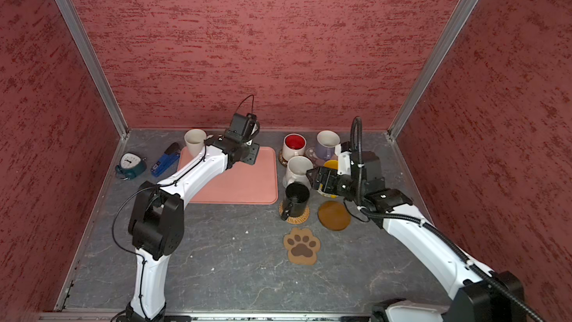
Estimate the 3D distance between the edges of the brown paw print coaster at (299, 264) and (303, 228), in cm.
11.8
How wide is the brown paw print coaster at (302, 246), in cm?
11.9
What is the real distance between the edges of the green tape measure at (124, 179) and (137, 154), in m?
0.11
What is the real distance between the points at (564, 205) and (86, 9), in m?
1.33
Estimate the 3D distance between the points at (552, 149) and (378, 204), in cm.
41.7
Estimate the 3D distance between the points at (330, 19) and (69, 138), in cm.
91.3
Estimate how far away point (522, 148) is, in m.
0.69
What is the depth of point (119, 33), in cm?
94.0
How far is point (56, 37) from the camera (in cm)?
83.9
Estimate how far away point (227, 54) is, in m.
0.99
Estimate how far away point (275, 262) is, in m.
0.88
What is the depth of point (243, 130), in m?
0.74
